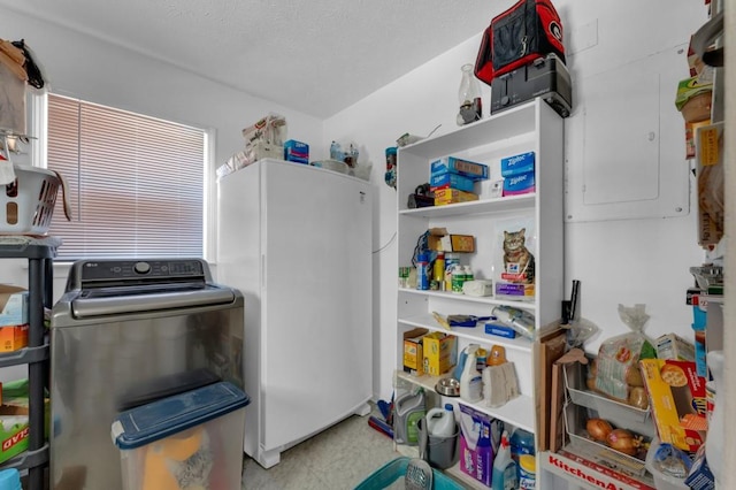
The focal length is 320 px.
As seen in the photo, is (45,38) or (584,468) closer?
(584,468)

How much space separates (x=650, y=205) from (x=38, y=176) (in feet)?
7.66

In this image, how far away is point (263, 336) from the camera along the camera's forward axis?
1.73 metres

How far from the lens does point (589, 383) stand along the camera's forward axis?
1334 millimetres

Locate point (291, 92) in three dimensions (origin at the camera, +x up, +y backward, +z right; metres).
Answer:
(1.22, -2.54, -0.61)

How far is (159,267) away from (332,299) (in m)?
0.99

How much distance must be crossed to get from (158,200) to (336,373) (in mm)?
1694

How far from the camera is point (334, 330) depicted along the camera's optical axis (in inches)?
80.2

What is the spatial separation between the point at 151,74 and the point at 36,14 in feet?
1.77

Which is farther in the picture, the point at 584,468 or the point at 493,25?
the point at 493,25

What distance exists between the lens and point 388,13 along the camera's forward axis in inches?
67.4

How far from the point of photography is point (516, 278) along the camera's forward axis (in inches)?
58.0

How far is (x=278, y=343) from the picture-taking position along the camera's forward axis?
69.9 inches

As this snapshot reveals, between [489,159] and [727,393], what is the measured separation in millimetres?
1642

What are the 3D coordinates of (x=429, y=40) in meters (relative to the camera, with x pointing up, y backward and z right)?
(1.25, -1.93, 0.38)

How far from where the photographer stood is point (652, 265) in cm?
128

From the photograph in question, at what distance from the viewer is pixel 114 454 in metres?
1.30

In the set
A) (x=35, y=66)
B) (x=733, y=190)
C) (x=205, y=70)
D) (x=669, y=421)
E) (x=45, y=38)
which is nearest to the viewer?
(x=733, y=190)

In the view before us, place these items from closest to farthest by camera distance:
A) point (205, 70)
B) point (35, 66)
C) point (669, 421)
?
point (669, 421) < point (35, 66) < point (205, 70)

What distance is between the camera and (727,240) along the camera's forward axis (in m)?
0.32

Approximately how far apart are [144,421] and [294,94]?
2352 millimetres

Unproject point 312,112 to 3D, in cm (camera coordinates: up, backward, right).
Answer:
(121, -287, -51)

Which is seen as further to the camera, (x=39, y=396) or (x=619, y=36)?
(x=619, y=36)
